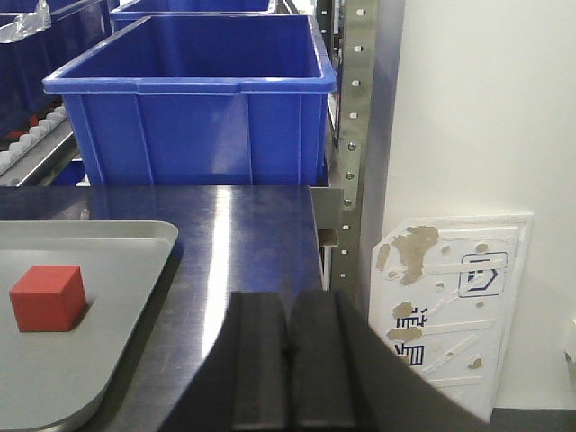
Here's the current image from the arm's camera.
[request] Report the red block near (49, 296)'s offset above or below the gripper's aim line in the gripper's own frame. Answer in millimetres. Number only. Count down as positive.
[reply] +108
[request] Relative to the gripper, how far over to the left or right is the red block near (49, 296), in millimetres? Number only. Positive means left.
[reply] +168
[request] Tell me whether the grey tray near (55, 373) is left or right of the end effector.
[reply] left
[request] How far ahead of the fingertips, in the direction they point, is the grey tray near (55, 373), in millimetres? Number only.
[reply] 136
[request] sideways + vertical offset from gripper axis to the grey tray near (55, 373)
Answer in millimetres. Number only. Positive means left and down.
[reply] +152, +143
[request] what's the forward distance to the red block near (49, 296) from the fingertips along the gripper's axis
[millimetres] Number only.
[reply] 174
